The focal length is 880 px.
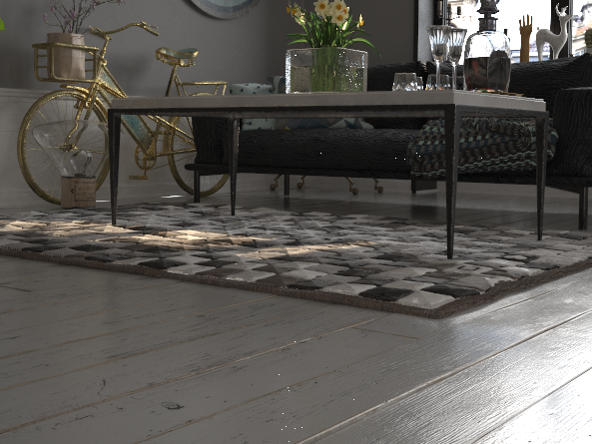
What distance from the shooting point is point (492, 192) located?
5.88 meters

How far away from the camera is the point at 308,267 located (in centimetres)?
231

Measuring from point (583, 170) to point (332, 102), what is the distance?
137cm

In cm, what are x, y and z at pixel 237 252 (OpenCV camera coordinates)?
(-18, 9, 264)

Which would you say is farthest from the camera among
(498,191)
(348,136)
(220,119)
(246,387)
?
(498,191)

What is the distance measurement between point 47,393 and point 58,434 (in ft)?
0.59

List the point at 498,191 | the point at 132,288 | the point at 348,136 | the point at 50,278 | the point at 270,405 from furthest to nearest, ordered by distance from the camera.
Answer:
the point at 498,191, the point at 348,136, the point at 50,278, the point at 132,288, the point at 270,405

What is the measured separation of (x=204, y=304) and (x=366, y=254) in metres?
0.80

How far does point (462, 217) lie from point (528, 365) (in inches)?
108

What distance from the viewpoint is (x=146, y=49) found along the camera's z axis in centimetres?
518

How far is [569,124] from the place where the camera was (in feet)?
11.8

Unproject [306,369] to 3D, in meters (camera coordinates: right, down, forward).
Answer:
(0.02, 0.23, 1.41)

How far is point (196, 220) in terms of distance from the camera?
364cm

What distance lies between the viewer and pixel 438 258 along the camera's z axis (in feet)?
8.36

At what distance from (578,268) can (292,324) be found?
1.08 m

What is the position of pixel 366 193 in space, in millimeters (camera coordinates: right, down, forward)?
(473, -194, 5873)

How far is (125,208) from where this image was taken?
4.17 meters

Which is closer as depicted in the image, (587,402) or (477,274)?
(587,402)

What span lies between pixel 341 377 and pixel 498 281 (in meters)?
0.89

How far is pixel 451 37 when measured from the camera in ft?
9.51

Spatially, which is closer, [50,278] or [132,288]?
[132,288]

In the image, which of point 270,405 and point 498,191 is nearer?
point 270,405

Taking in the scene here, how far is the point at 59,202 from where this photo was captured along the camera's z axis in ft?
14.8
